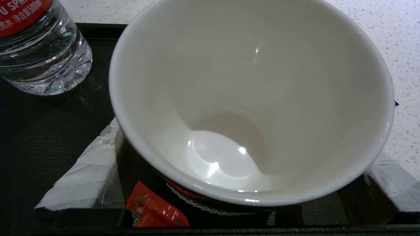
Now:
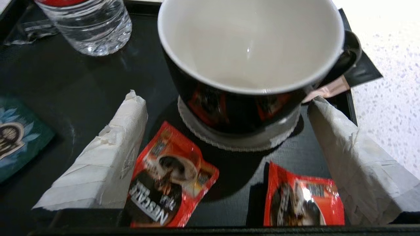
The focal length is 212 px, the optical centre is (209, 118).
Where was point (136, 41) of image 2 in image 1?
[99, 73]
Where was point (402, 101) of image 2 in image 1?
[413, 126]
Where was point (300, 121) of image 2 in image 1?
hidden
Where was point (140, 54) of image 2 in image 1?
[105, 89]
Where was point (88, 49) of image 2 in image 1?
[36, 89]
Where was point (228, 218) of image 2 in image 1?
out of view
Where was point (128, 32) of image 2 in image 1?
[88, 61]
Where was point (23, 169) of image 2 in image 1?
out of view
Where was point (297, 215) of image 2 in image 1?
out of view
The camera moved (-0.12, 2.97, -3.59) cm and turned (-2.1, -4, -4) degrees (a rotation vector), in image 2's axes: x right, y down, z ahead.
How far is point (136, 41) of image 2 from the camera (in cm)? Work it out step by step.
Match in image 1: (99, 73)
Lens distortion: small
Corrected for the turn = (99, 73) rotated by (2.1, 4, 4) degrees = (120, 60)
Parallax in y = 60 − 41 = 19 px
Pixels from centre = 60 − 118 = -58 px
Depth = (focal length × move down − pixels from centre × move ahead) ÷ parallax = (212 × 2.97 − (-58) × (-3.59)) ÷ 19 = (629.64 − 208.22) ÷ 19 = 421.42 ÷ 19 = 22.2 cm
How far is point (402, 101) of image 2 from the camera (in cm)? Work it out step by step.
Match in image 1: (413, 126)
Lens distortion: small
Corrected for the turn = (413, 126) rotated by (2.1, 4, 4) degrees = (442, 134)
Parallax in x = 442 − 402 = 40 px
Pixels from centre = 442 − 209 = 233 px
Depth = (focal length × move right − pixels from centre × move ahead) ÷ parallax = (212 × (-0.12) − 233 × (-3.59)) ÷ 40 = (-25.44 − (-836.47)) ÷ 40 = 811.03 ÷ 40 = 20.3 cm
